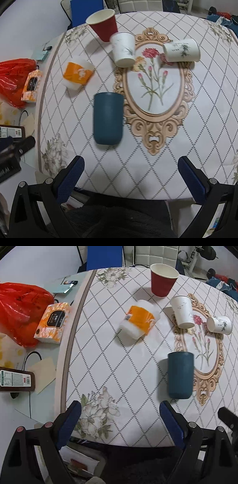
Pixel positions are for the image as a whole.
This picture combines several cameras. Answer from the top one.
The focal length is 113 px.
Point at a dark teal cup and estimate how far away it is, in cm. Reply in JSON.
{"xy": [107, 118], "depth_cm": 21.8}
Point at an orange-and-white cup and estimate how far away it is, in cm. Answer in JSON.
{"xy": [77, 74], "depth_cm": 24.4}
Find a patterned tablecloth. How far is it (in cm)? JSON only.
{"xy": [168, 146], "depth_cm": 24.7}
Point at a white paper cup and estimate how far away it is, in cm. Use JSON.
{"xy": [123, 49], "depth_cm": 22.6}
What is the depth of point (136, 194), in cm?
24.8
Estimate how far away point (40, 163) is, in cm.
31.0
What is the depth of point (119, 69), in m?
0.283
